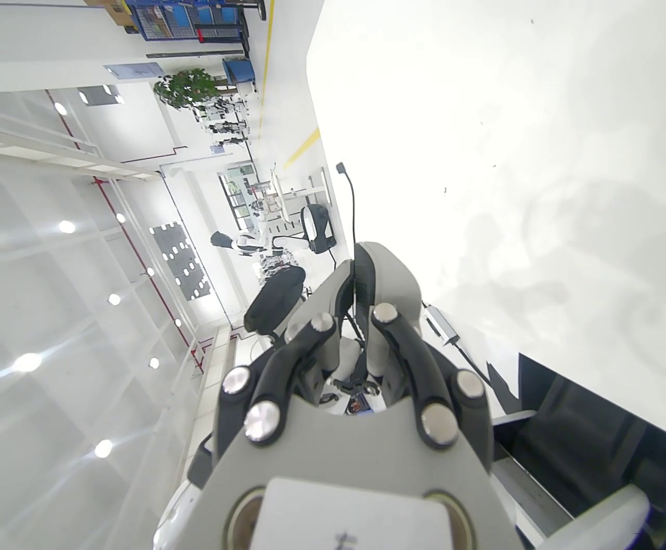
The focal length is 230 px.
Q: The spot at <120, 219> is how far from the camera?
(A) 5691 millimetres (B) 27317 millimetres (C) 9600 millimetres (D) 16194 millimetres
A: (A)
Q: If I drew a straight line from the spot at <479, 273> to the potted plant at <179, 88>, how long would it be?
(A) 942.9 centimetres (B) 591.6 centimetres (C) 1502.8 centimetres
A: (B)
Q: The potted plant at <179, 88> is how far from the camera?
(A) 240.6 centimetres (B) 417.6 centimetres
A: (B)
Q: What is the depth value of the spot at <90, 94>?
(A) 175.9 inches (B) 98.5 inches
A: (A)
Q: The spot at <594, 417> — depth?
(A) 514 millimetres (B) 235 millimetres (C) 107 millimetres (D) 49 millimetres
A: (A)
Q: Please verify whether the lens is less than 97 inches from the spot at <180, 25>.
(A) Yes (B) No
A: (B)
